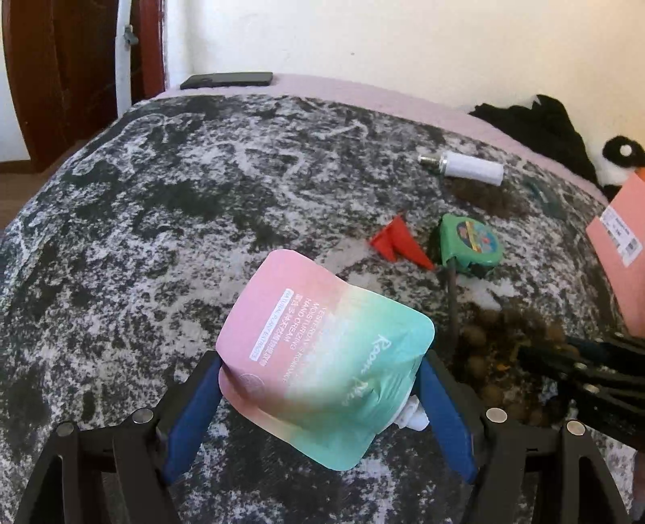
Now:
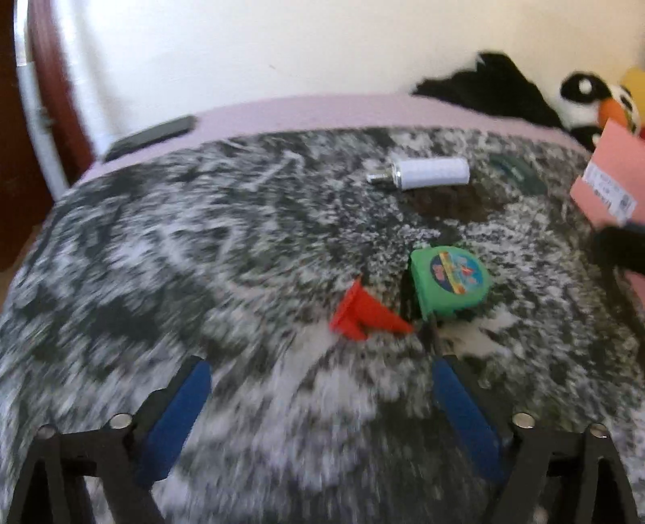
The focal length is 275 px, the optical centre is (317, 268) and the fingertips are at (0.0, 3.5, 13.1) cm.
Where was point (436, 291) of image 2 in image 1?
[458, 243]
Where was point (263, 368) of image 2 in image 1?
[308, 255]
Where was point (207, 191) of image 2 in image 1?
[282, 128]
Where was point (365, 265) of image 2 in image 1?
[403, 214]
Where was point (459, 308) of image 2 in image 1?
[474, 262]
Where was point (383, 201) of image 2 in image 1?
[427, 178]
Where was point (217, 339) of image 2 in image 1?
[273, 227]
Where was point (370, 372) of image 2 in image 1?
[393, 285]
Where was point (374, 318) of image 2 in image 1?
[405, 248]
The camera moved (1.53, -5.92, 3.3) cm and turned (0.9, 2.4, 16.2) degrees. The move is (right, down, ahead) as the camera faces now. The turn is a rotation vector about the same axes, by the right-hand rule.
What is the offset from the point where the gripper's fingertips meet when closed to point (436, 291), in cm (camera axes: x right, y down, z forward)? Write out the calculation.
In image 1: (458, 243)
Lens distortion: too large to triangulate
Estimated depth ≈ 16.1 cm
Right of the camera ≈ 7.5 cm
Down from the camera ≈ 1.4 cm
Offset = (right, down, depth) - fingertips = (7.5, 1.4, 16.1) - (0.0, 3.5, 13.1) = (7.5, -2.1, 3.0) cm
Between the fingers? no
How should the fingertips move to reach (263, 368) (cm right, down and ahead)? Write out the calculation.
In image 1: (308, 255)
Lens distortion: small
With the camera's turn undone = (308, 255) rotated by (-0.9, -2.4, -16.2) degrees = (294, 264)
Shift in y = 264 - 368 = -104 px
Pixels from centre = 264 - 268 = -4 px
Depth = (focal length × move down - pixels from centre × move ahead) / shift = (275 × (-5.92) - (-4) × 3.3) / (-104) = (-1628 - (-13.2)) / (-104) = -1614.8 / (-104) = 15.5 cm
Right of the camera ≈ -3.3 cm
Down from the camera ≈ 6.0 cm
Offset = (right, down, depth) - fingertips = (-3.3, 6.0, 15.5) - (0.0, 3.5, 13.1) = (-3.3, 2.5, 2.4) cm
Between the fingers? no
